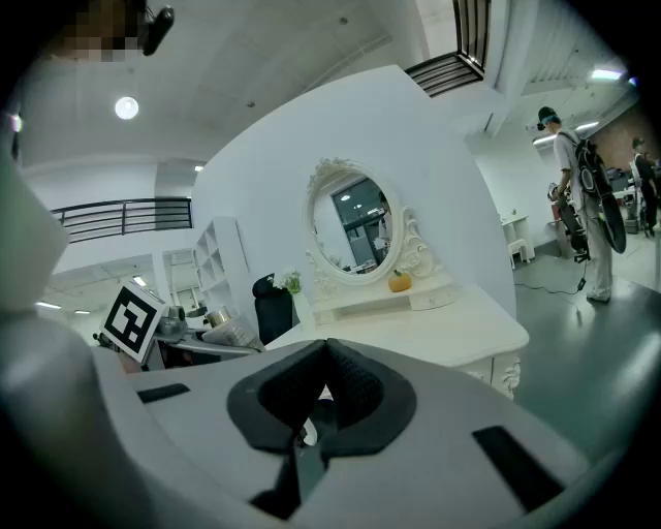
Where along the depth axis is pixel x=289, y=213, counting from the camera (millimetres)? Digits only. 1090
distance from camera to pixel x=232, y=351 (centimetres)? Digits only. 13.9
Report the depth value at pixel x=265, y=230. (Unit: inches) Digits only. 49.9
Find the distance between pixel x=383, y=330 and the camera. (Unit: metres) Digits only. 0.535
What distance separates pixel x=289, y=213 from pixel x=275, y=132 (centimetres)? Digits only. 76.3
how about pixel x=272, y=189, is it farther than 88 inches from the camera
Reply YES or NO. NO
